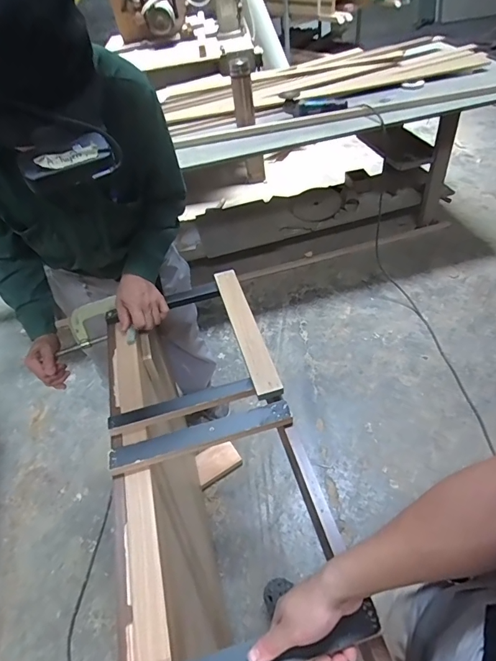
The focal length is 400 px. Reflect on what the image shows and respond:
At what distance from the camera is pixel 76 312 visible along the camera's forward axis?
2.846 ft

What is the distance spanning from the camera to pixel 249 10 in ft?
7.276

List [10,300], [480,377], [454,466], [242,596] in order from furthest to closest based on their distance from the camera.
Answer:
[480,377], [454,466], [242,596], [10,300]

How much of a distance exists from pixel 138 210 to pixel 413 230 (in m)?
1.785

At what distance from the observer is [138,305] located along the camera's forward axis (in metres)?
0.796

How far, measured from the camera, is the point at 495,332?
1684mm

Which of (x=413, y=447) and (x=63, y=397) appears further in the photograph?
(x=63, y=397)

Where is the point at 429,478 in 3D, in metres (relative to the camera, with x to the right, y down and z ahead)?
(0.605, 0.493, 1.334)

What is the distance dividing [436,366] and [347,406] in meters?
0.405

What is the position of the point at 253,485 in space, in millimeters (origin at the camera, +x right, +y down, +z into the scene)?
(20, 537, 1382)

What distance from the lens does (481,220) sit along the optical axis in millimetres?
2148

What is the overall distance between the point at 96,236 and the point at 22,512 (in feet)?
3.664

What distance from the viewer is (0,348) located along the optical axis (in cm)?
205.7

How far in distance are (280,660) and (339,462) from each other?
102.7 centimetres

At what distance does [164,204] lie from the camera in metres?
0.846

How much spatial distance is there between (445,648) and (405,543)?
0.136 m

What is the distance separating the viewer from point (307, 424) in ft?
4.873

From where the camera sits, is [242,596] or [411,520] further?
[242,596]

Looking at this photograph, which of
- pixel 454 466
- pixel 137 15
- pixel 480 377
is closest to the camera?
pixel 454 466

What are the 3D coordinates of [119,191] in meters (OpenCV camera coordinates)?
(-0.241, -0.261, 0.750)

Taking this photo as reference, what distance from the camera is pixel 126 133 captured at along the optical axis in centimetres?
72.4

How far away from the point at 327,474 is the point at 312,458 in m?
0.077
